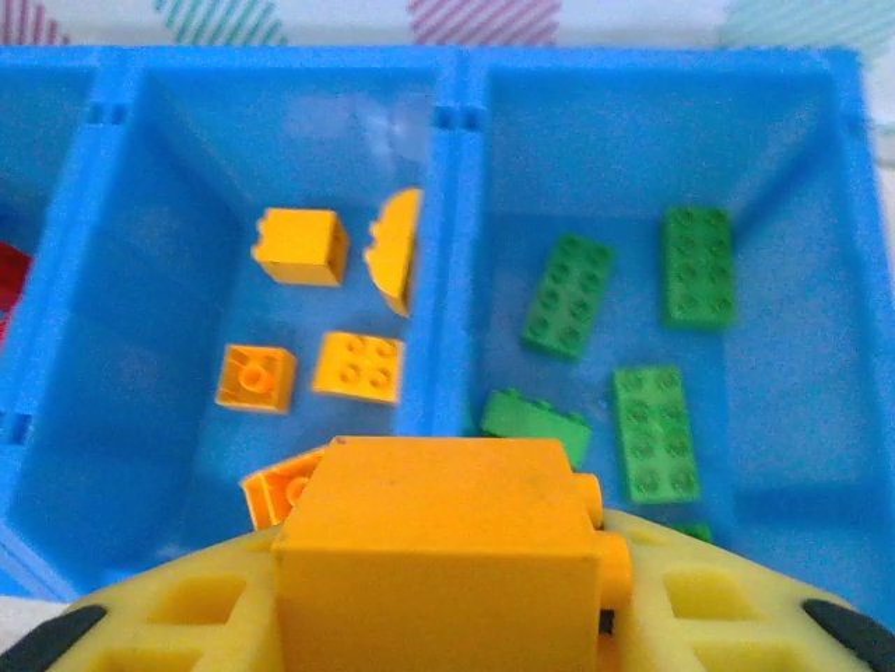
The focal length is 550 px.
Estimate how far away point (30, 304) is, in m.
0.209
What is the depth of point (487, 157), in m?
0.227
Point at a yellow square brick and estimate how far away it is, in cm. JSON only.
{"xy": [302, 244], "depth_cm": 29.4}
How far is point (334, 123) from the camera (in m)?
0.261
